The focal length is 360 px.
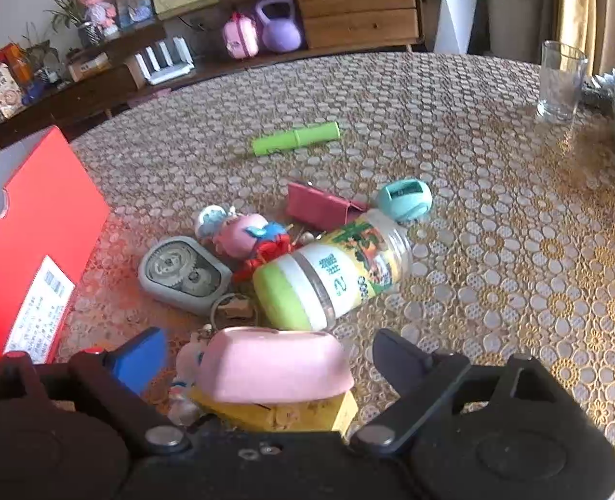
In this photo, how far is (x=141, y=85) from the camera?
1504 mm

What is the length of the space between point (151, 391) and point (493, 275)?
0.223 metres

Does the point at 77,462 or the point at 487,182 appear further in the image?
the point at 487,182

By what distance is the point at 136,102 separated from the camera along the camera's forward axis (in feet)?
5.720

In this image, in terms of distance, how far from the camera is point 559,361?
160 mm

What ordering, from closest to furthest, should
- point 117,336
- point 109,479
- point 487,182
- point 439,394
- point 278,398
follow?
point 109,479 < point 439,394 < point 278,398 < point 117,336 < point 487,182

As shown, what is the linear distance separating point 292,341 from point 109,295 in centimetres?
19.8

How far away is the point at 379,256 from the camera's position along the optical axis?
0.599ft

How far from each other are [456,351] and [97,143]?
0.510 m

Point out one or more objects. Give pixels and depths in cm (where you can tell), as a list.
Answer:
- pink dish (274, 366): 10.9 cm
- green-capped bottle (332, 277): 17.6 cm
- pink clip (318, 207): 24.2 cm
- drinking glass (561, 81)
- teal sharpener (405, 199): 23.3 cm

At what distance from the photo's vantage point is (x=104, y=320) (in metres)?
0.231

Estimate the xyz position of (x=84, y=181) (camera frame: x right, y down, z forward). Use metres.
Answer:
(-0.202, -0.063, 0.278)

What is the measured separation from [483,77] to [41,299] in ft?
1.700

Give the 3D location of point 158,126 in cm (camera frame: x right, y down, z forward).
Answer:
(-19.5, -16.5, 42.8)

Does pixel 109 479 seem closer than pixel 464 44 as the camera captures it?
Yes

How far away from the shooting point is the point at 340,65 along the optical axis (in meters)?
0.449

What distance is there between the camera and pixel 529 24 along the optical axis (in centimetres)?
111.8

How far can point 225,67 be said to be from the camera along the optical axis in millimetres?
1469
